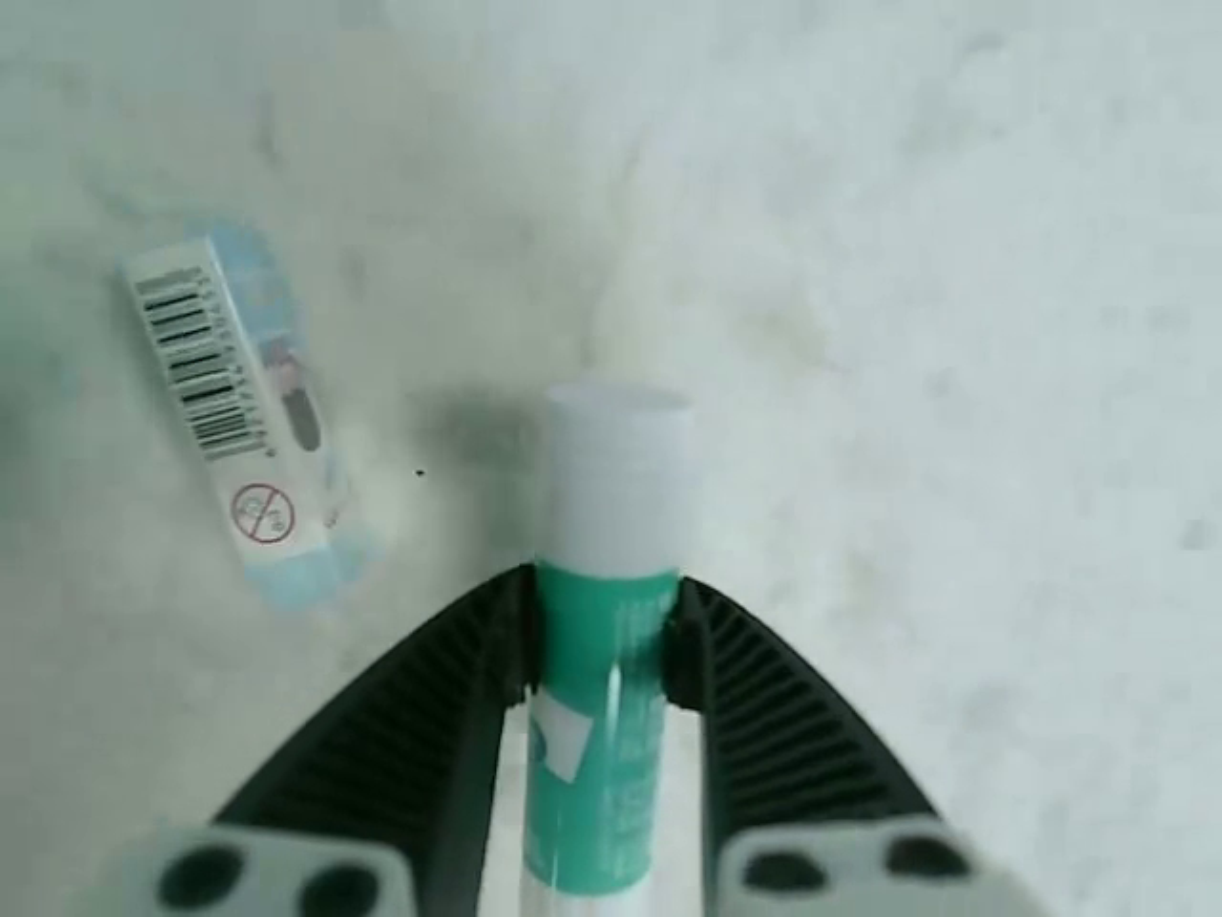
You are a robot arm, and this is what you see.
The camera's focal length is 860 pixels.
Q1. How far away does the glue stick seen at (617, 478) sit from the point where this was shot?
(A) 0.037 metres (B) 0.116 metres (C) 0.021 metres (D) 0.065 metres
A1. B

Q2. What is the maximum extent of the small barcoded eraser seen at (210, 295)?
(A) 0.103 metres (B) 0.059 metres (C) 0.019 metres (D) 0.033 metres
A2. B

